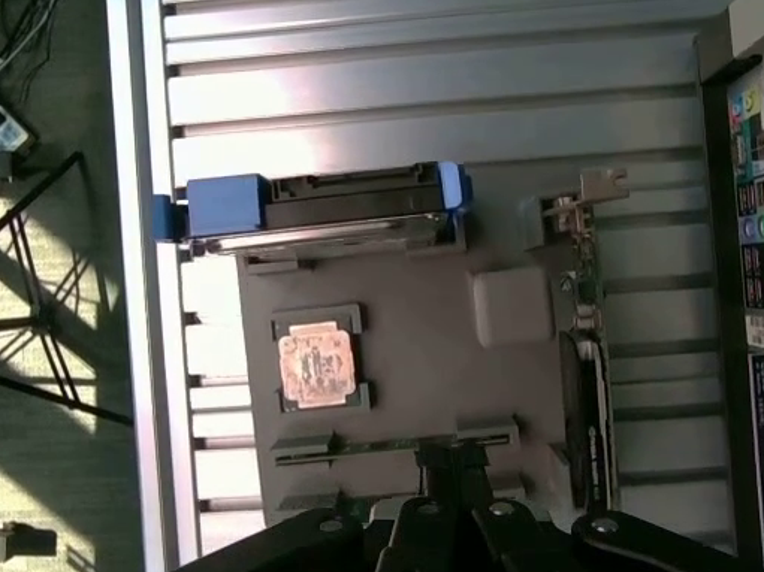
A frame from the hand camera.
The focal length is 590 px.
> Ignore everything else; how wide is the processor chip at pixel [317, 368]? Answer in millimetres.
43 millimetres
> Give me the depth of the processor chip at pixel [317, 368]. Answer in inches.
13.7 inches
